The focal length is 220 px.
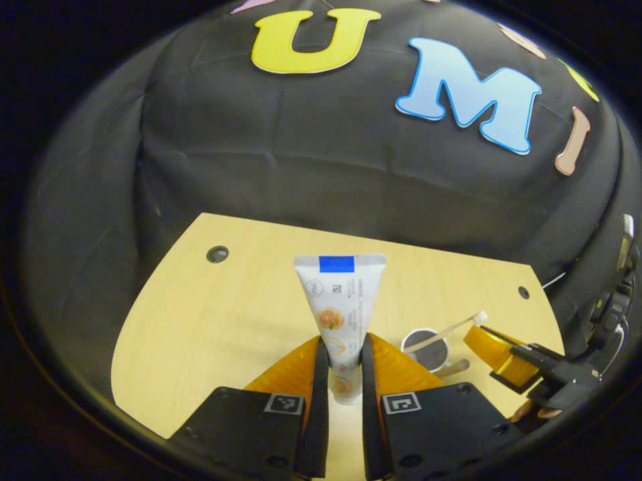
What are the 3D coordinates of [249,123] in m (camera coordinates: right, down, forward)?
(-0.223, -0.399, 0.525)

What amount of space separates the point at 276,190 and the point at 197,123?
0.410 metres

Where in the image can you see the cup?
(426, 349)

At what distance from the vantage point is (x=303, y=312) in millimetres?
418

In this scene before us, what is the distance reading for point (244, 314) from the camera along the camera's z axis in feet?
1.299

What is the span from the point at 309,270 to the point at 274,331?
13.71 inches

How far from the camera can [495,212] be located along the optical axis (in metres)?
0.572

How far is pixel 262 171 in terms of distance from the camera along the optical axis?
63.8 cm

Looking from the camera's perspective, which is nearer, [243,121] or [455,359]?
[455,359]

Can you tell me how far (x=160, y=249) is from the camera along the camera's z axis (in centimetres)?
88.0

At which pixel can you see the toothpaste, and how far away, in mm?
(341, 314), 102 mm

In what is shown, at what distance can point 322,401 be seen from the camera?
6.6cm

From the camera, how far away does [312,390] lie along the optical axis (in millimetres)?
74

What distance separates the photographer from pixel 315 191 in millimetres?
661

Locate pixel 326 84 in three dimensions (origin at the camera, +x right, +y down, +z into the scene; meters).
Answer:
(0.001, -0.472, 0.420)

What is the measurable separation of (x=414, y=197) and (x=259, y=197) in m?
0.524

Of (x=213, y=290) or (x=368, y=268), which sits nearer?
(x=368, y=268)

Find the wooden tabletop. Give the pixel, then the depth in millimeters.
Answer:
(210, 314), 380 millimeters

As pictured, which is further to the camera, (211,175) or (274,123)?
(211,175)

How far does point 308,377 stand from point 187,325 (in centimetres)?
39.8
